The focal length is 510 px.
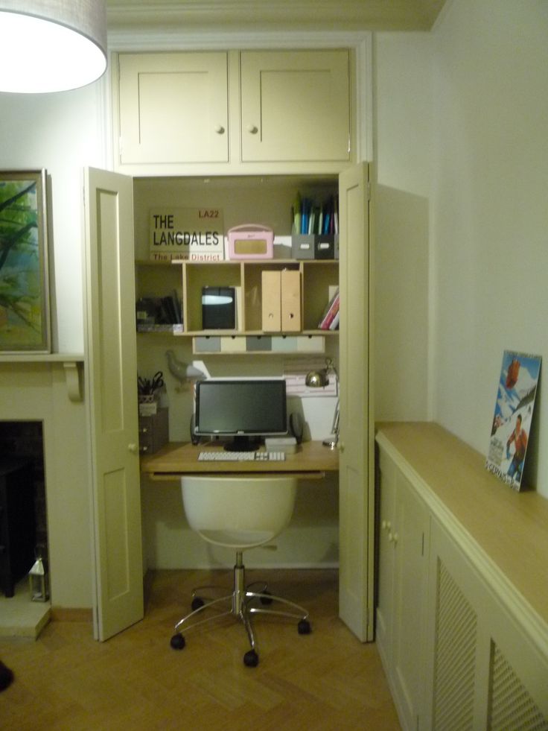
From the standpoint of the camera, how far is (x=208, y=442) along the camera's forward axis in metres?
2.84

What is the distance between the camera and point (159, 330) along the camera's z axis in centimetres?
265

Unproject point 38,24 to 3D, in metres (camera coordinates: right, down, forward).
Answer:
(-0.66, -0.95, 1.44)

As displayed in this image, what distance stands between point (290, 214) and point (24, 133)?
54.7 inches

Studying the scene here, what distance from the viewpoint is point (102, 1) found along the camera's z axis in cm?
138

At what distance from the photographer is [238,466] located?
2.48 m

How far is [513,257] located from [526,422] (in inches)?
20.8

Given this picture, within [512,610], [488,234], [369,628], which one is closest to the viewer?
[512,610]

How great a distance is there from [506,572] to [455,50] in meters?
2.13

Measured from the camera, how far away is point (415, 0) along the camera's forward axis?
231 cm

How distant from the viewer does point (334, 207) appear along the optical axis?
2645 millimetres

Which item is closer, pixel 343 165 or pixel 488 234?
pixel 488 234

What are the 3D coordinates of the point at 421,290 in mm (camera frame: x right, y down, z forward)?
(732, -371, 2555)

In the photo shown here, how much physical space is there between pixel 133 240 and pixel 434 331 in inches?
60.2

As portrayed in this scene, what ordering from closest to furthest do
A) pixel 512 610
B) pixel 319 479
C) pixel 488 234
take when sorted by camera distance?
pixel 512 610
pixel 488 234
pixel 319 479

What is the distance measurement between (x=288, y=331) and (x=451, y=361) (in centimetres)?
81

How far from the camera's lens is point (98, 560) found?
2.40 meters

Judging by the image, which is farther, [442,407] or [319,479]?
[319,479]

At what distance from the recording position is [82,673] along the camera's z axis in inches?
86.6

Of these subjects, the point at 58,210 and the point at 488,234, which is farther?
the point at 58,210

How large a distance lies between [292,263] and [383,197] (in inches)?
21.6

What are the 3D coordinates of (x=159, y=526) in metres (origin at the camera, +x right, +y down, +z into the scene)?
(-0.67, 0.94, 3.00)

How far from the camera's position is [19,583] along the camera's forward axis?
9.24ft
